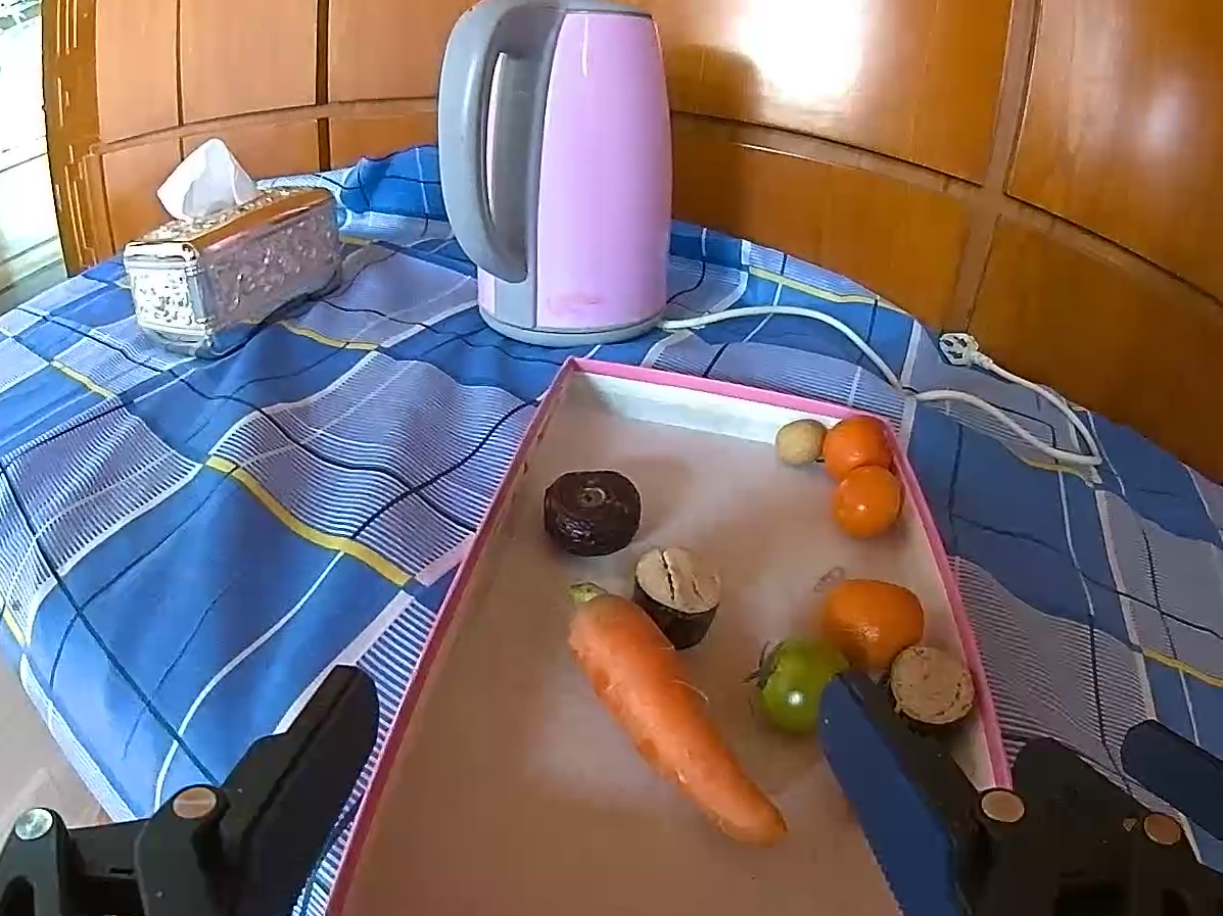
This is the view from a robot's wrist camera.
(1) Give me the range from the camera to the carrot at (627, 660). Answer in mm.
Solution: 192 mm
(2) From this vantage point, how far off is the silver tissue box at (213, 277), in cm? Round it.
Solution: 39 cm
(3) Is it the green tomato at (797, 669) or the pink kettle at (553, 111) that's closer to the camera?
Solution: The green tomato
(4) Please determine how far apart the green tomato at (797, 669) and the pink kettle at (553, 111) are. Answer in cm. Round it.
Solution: 34 cm
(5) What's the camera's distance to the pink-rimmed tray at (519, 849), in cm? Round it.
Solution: 16 cm
